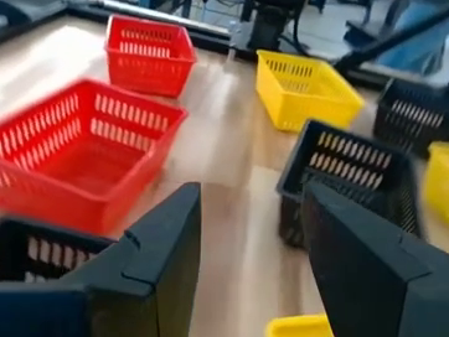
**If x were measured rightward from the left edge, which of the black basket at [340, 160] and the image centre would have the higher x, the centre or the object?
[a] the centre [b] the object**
b

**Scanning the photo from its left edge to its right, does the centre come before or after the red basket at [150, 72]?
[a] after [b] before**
a

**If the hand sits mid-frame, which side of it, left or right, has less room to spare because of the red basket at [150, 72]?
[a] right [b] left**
b

